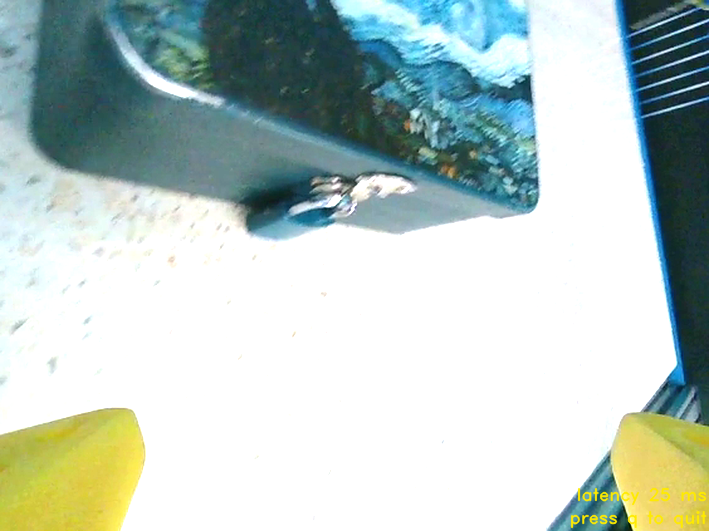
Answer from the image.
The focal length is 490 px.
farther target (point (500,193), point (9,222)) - point (500,193)
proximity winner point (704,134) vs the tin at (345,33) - the tin at (345,33)
